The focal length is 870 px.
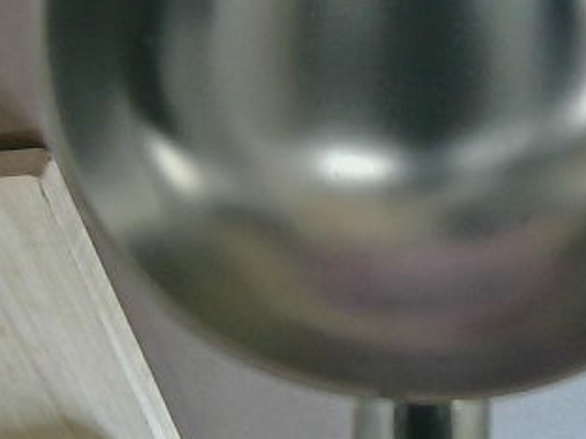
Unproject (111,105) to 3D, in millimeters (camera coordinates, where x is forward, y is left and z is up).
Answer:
(109, 22, 14)

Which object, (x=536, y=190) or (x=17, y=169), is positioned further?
(x=17, y=169)

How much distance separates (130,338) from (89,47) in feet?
0.88

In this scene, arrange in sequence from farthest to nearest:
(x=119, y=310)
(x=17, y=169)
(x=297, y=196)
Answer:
1. (x=119, y=310)
2. (x=17, y=169)
3. (x=297, y=196)

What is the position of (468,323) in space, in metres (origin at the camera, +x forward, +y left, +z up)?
(0.110, -0.022, -0.013)

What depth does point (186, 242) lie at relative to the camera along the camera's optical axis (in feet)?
0.35

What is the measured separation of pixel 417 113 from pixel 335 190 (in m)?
0.02

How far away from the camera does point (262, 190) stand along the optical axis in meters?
0.10

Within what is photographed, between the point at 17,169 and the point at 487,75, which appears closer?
the point at 487,75

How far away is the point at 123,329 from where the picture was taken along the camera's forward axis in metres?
0.36

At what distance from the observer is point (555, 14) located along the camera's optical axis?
112 millimetres

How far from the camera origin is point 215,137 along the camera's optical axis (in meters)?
0.10

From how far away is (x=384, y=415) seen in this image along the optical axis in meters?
0.09

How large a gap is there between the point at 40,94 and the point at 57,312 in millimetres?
91

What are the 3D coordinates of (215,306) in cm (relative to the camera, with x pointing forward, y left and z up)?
(11.0, 1.0, -1.1)

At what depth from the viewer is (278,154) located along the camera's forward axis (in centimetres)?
10.3

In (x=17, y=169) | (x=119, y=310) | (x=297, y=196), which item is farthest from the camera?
(x=119, y=310)

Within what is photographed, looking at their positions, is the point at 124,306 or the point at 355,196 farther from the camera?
the point at 124,306

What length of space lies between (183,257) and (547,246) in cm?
4.6

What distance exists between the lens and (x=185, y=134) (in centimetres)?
10.6

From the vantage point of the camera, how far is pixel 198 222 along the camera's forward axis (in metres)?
0.11

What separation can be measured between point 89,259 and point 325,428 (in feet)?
0.50
